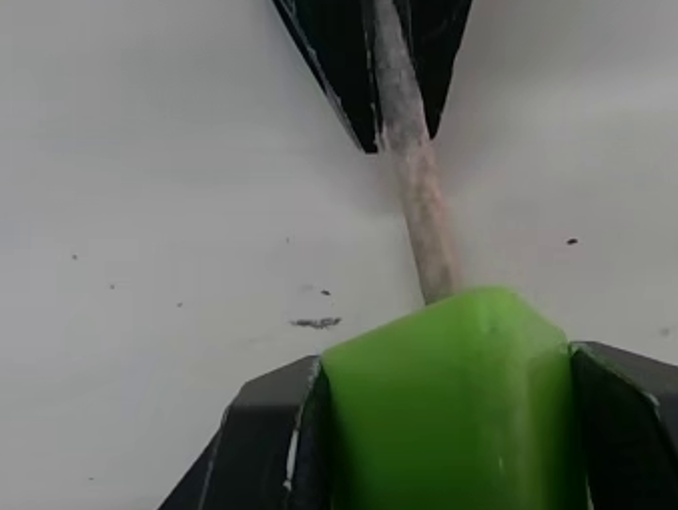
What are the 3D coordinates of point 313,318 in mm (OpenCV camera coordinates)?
(-3, 9, 105)

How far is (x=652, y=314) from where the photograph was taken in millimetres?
102

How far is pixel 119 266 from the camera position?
0.361 ft

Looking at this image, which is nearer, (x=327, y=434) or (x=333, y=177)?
(x=327, y=434)

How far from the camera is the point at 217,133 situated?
0.380ft

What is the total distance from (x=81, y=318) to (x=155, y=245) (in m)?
0.014

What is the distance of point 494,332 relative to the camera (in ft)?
0.261

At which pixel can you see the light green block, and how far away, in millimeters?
[454, 436], 78 millimeters

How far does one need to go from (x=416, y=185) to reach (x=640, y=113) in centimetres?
3.8

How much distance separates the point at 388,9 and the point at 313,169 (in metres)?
0.028

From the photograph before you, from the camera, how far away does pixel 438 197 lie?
0.332 ft

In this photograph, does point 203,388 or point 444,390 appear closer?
point 444,390

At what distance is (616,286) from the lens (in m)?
0.104

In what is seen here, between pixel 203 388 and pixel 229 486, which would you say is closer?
pixel 229 486

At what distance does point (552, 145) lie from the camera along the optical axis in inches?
4.37

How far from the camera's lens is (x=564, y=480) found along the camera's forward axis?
0.082m

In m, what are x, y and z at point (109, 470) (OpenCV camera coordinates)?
(-0.029, 0.028, 0.100)

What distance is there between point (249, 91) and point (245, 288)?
0.030m
